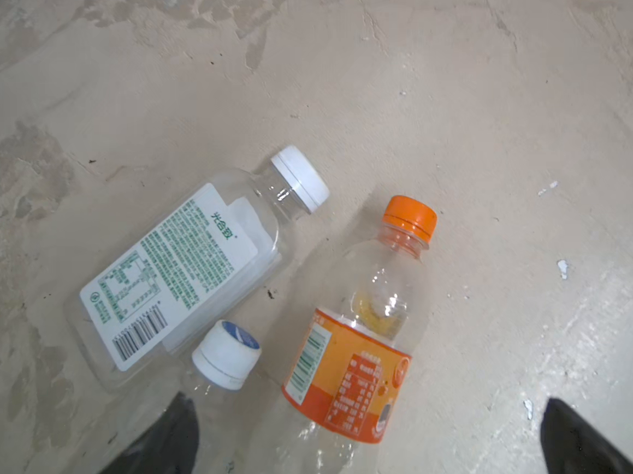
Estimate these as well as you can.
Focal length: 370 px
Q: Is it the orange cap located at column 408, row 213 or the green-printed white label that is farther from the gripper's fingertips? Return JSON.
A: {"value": "green-printed white label"}
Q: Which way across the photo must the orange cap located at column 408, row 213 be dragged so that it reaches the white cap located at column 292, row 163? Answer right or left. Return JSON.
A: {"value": "left"}
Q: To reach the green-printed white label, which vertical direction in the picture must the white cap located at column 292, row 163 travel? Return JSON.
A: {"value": "down"}
